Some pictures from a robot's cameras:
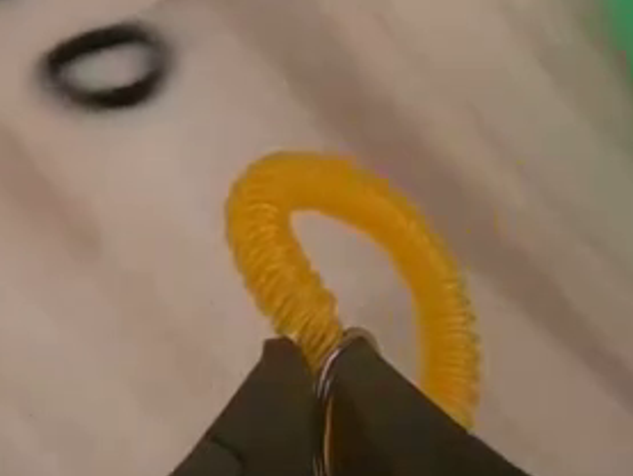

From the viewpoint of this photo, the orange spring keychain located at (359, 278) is 347 mm away.
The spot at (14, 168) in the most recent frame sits 334 mm from the camera.
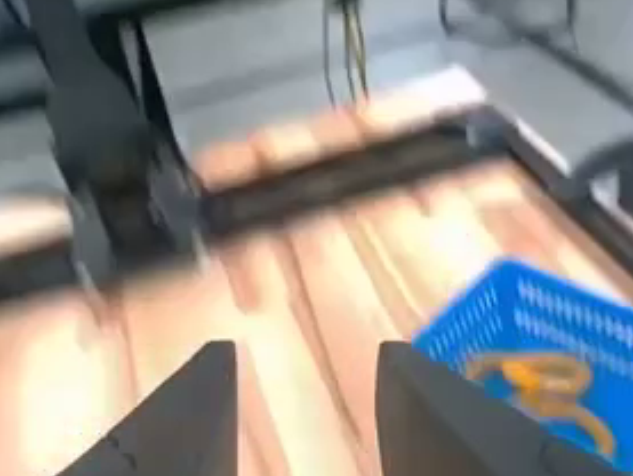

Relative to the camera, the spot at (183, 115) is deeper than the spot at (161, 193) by 2070 mm.
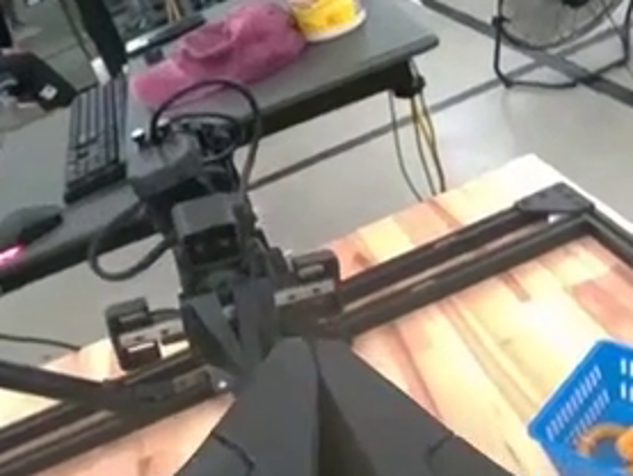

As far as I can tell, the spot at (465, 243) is 842 mm from the camera.
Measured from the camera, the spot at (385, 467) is 70 mm away.
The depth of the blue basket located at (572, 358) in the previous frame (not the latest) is 524 mm.
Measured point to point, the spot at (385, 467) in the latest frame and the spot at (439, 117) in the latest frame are 3007 mm apart.
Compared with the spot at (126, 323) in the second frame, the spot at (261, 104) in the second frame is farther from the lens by 2091 mm.
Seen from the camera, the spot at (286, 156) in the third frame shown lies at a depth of 3114 mm.
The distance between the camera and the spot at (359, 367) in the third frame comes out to 96 mm.
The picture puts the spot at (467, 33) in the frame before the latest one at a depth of 2940 mm.
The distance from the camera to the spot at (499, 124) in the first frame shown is 342 mm.
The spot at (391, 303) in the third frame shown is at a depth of 799 mm.
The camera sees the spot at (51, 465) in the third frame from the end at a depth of 351 mm.
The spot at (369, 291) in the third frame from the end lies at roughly 348 mm from the camera.
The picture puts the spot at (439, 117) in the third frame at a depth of 2998 mm.
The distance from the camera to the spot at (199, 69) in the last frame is 1093 mm.
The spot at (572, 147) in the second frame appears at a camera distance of 2229 mm.
